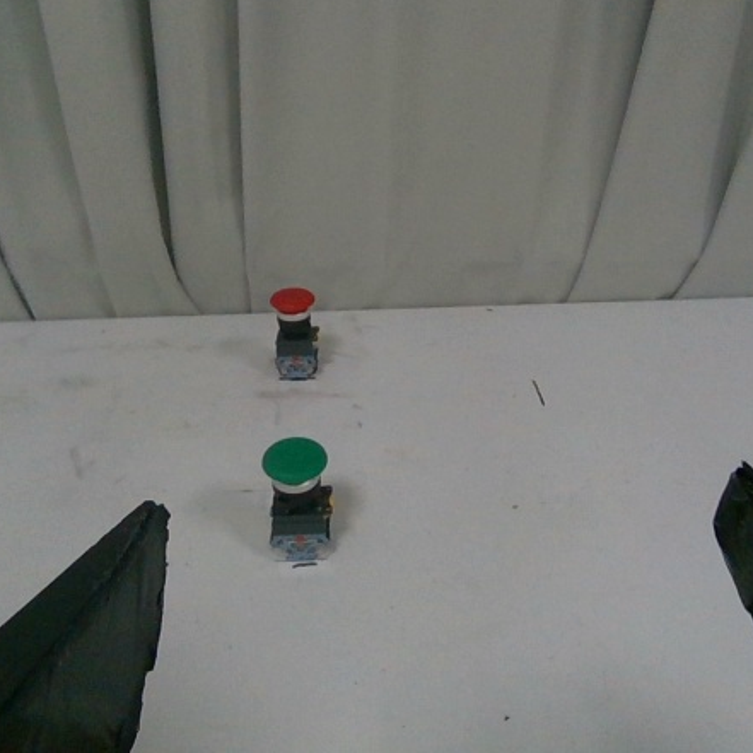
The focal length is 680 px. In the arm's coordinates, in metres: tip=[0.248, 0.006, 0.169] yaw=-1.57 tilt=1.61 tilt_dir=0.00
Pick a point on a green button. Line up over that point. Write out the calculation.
Green button: at (296, 461)
Spot straight below the gripper: below the image
Offset right in the image ≈ -0.051 m
Offset up in the image ≈ 0.246 m
Image right, in the arm's axes = (cos(yaw), sin(yaw)) = (cos(-1.57), sin(-1.57)) = (0.001, -1.000)
Image up, in the arm's axes = (-sin(yaw), cos(yaw)) = (1.000, 0.001)
Move = offset right × image right + offset up × image up = -0.051 × (0.001, -1.000) + 0.246 × (1.000, 0.001) = (0.246, 0.051) m
Goal = tip + move = (0.248, 0.006) + (0.246, 0.051) = (0.494, 0.057) m
Length of the move = √(0.246² + 0.051²) = 0.251 m
Lined up before the move (within 0.02 m)? 0.251 ≥ 0.02, so no
